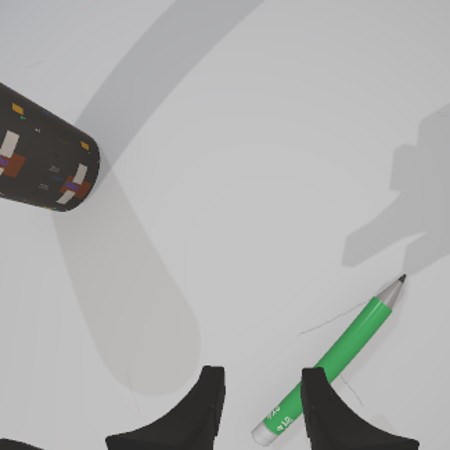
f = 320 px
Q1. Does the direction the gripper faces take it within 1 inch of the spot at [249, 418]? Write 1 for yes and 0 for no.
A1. 0

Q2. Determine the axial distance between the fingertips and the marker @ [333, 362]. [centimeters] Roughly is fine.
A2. 4 centimeters from the fingertips.

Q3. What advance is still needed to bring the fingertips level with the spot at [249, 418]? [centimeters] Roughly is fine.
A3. Around 4 centimeters to go.

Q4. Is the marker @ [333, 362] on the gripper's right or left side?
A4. Right!

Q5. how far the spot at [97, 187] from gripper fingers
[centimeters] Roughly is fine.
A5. Distance is 15 centimeters.

